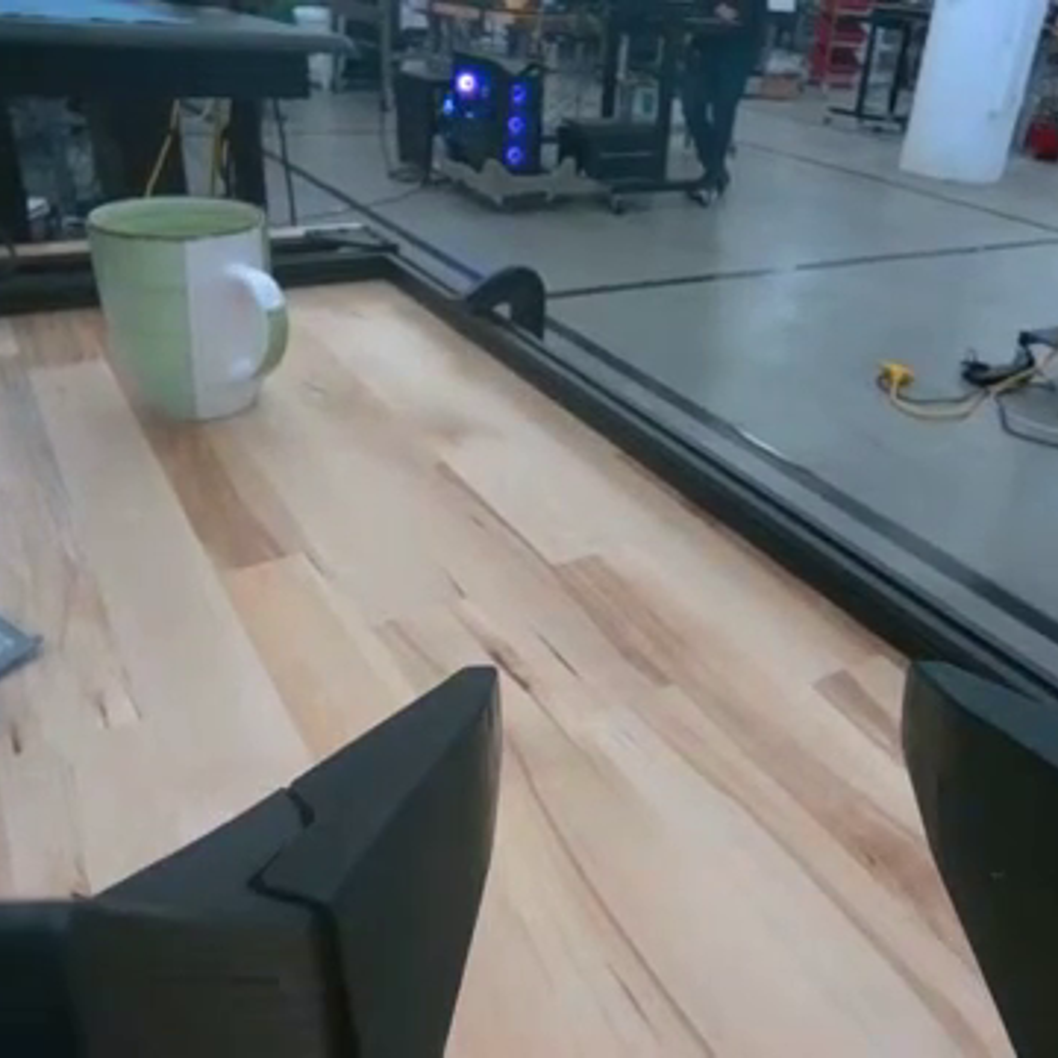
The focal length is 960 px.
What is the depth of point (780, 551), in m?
0.452
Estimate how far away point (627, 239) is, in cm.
441.6
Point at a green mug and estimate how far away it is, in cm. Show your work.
Pixel: (192, 304)
Edge pixels: (172, 197), (215, 416)
Size in pixels = √((215 - 172)² + (416 - 197)²) = 223 px
Real size ≈ 11.9 cm
Depth = focal length · real size / size in pixels = 960 · 11.9 / 223 = 51.2 cm
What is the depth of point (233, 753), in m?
0.317
